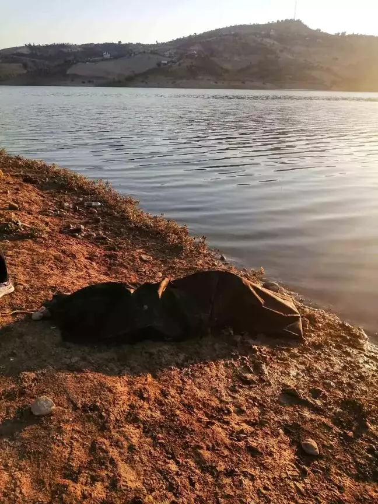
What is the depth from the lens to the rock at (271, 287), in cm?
637.5
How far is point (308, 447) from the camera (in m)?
3.365
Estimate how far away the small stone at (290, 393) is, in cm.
401.6
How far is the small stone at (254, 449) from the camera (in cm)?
328.1
